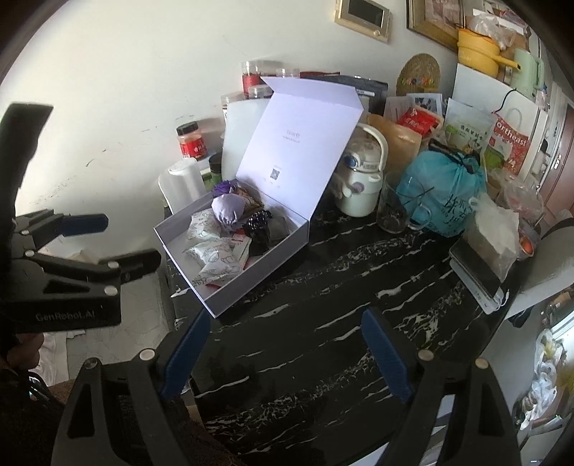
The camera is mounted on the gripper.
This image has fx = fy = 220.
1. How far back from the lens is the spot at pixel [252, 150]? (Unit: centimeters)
45.5 cm.
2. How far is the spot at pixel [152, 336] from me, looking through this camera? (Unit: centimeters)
58.9 cm.
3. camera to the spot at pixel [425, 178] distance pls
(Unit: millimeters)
387 mm.
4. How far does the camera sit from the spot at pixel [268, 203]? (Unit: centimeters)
46.1 cm.
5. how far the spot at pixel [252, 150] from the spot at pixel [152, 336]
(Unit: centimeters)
65.1 cm.
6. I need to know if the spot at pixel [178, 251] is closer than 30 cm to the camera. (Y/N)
N.
